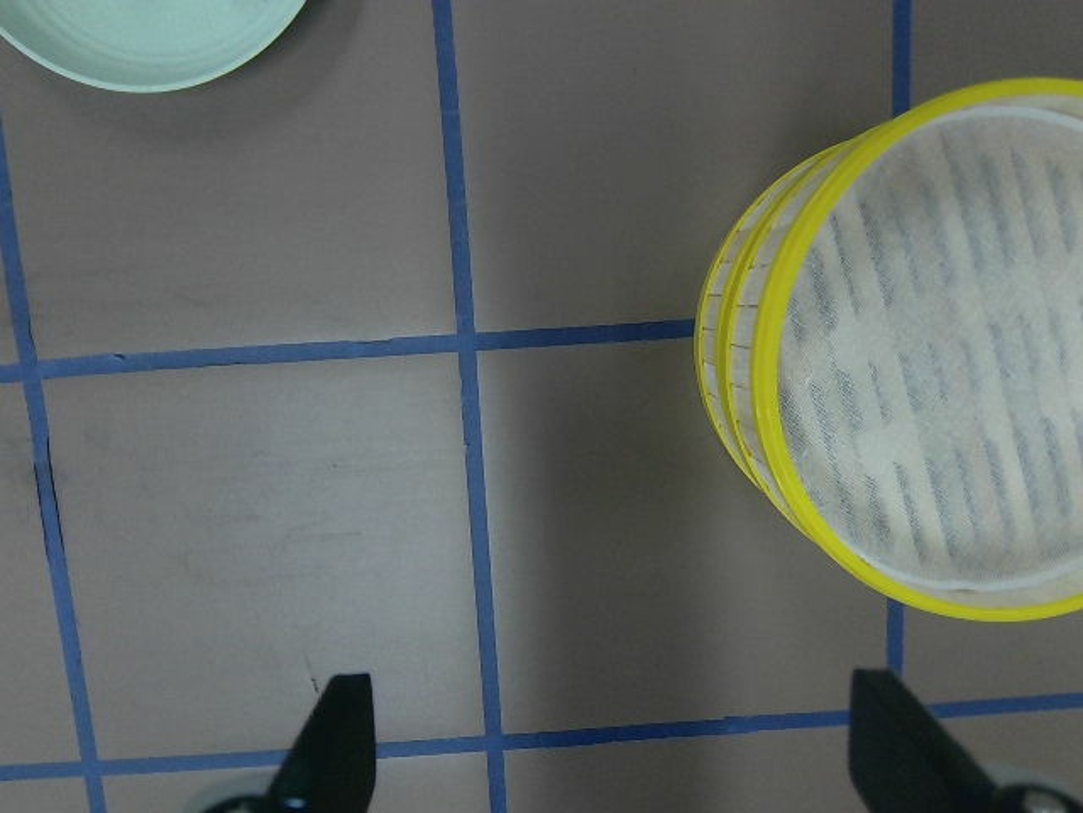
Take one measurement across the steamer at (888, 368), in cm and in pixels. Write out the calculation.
True size ≈ 19.9 cm
Edge pixels: (888, 122), (888, 595)
Size in pixels = 595 - 122 = 473 px
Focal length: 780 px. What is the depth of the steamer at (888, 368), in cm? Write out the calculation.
Distance = focal length * true size / size in pixels = 780 * 19.9 / 473 = 32.8 cm
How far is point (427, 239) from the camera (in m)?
0.426
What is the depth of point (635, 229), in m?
0.427
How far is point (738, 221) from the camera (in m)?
0.421
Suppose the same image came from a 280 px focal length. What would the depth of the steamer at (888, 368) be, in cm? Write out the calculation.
Distance = focal length * true size / size in pixels = 280 * 19.9 / 473 = 11.8 cm
